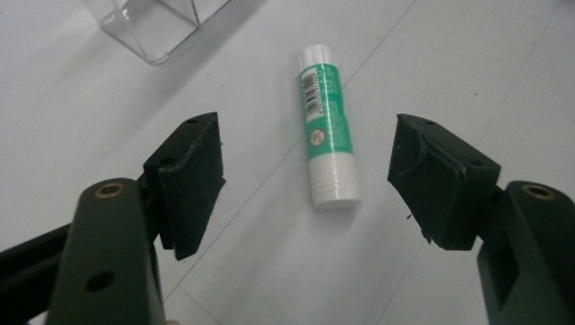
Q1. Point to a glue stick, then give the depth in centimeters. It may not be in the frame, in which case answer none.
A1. (327,132), 15.8 centimeters

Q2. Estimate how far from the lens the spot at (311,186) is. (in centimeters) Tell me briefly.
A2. From the lens, the spot at (311,186) is about 16.0 centimeters away.

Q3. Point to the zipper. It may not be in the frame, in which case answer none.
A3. none

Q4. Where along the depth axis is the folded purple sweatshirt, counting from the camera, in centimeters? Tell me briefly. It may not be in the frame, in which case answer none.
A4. none

